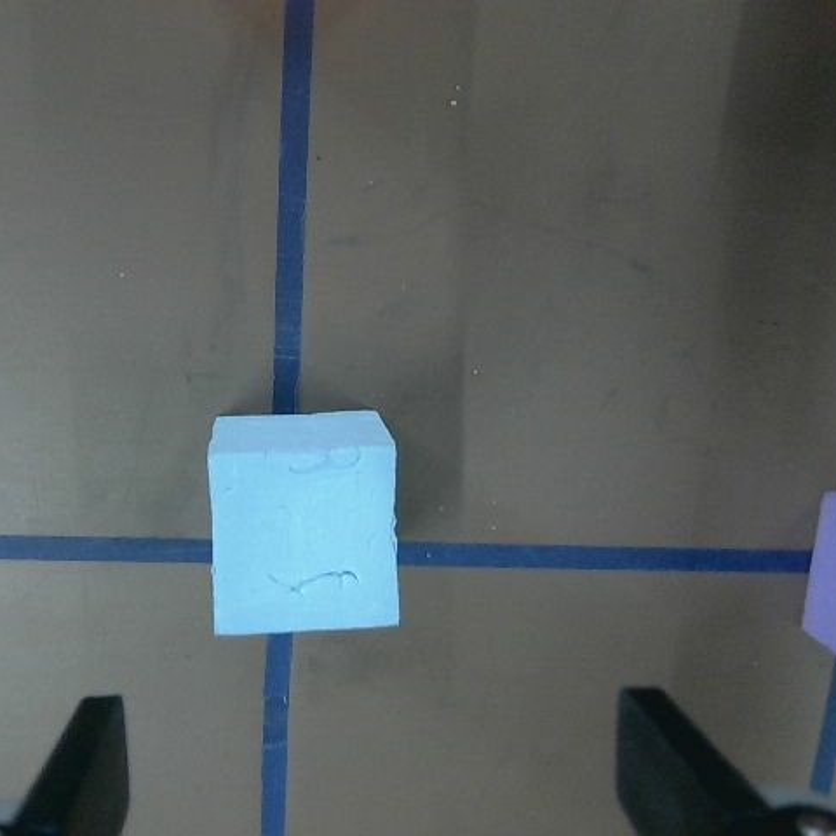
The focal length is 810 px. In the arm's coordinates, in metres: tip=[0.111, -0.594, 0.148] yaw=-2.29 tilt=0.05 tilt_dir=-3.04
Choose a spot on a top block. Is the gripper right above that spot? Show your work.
Top block: at (300, 483)
Going straight down, the gripper lands at: (333, 556)
Error right in the image ≈ -0.010 m
Error up in the image ≈ 0.024 m
Image right, in the arm's axes = (cos(yaw), sin(yaw)) = (cos(-2.29), sin(-2.29)) = (-0.659, -0.752)
Image up, in the arm's axes = (-sin(yaw), cos(yaw)) = (0.752, -0.659)
Move = error right · image right + error up · image up = -0.010 · (-0.659, -0.752) + 0.024 · (0.752, -0.659) = (0.025, -0.008) m
New position = tip + move = (0.111, -0.594) + (0.025, -0.008) = (0.136, -0.602) m
Distance to move = √(0.025² + (-0.008)²) = 0.026 m
Lined up (within 0.02 m)? 0.026 ≥ 0.02, so no
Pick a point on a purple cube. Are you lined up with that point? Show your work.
Purple cube: at (831, 619)
Going straight down, the gripper lands at: (333, 556)
Error right in the image ≈ 0.195 m
Error up in the image ≈ -0.047 m
Image right, in the arm's axes = (cos(yaw), sin(yaw)) = (cos(-2.29), sin(-2.29)) = (-0.659, -0.752)
Image up, in the arm's axes = (-sin(yaw), cos(yaw)) = (0.752, -0.659)
Move = error right · image right + error up · image up = 0.195 · (-0.659, -0.752) + (-0.047) · (0.752, -0.659) = (-0.164, -0.116) m
New position = tip + move = (0.111, -0.594) + (-0.164, -0.116) = (-0.053, -0.710) m
Distance to move = √((-0.164)² + (-0.116)²) = 0.201 m
Lined up (within 0.02 m)? 0.201 ≥ 0.02, so no
